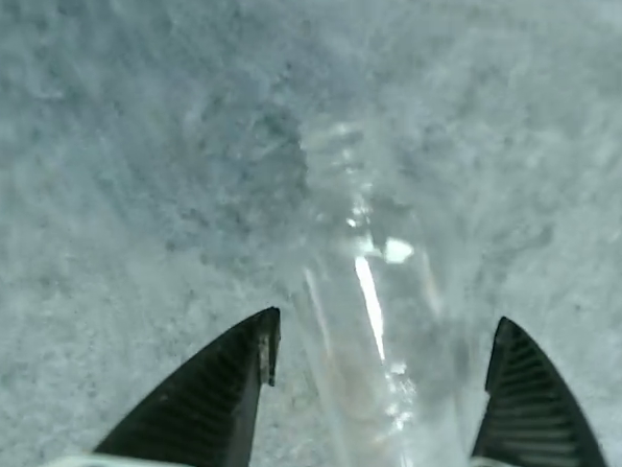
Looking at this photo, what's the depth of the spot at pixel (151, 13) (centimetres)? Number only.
11.4
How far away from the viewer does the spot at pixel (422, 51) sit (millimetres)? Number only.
115
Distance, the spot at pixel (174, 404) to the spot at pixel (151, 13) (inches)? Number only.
3.5
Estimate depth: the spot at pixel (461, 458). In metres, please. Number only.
0.162
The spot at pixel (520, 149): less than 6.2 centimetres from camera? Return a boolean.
False
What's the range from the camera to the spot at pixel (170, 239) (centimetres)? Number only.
13.6
